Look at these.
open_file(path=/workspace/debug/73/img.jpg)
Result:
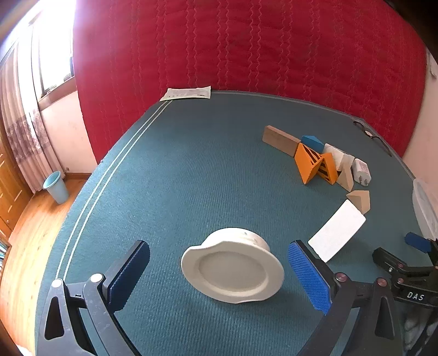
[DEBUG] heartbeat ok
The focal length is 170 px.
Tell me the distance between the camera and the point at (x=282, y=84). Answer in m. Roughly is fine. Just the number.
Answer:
0.46
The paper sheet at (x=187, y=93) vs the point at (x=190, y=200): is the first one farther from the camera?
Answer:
Yes
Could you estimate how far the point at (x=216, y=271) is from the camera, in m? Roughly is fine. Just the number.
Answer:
0.10
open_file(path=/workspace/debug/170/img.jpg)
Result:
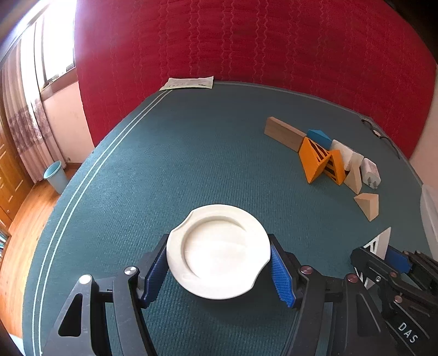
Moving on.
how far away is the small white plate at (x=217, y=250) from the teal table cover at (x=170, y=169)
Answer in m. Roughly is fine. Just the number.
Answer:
0.12
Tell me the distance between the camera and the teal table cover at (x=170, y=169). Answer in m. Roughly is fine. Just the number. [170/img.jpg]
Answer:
0.19
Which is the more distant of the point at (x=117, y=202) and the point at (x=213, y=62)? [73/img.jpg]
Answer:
point at (x=213, y=62)
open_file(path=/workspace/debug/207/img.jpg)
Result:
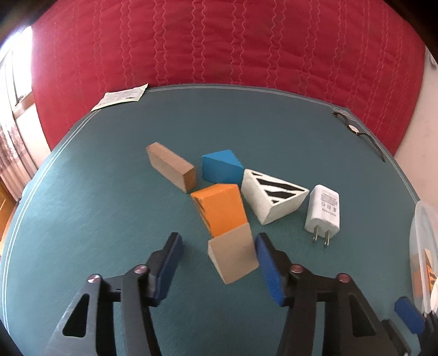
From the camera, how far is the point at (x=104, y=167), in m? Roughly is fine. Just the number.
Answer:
0.18
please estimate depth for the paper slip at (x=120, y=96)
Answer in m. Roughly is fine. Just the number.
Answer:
0.33
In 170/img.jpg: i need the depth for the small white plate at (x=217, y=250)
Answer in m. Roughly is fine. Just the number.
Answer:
0.11
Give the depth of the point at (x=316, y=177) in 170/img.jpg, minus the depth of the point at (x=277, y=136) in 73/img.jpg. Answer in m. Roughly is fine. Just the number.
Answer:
-0.06
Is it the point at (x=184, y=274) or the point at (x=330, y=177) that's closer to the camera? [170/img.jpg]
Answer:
point at (x=184, y=274)
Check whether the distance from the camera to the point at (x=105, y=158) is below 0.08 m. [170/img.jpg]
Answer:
No
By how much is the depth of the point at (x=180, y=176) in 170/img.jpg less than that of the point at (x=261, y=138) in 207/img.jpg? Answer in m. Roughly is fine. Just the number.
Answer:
0.04
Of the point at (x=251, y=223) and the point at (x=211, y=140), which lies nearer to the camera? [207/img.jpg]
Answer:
point at (x=251, y=223)
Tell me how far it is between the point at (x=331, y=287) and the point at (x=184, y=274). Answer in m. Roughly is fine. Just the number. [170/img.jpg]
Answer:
0.08
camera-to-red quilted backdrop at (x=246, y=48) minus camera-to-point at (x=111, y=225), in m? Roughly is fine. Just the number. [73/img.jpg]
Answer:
0.22
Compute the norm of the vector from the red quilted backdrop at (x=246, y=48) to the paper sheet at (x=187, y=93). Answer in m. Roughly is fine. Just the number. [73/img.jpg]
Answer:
0.24
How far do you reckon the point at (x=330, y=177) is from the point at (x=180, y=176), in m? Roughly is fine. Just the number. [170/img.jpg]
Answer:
0.19
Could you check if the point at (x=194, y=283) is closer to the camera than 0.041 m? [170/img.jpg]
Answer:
No
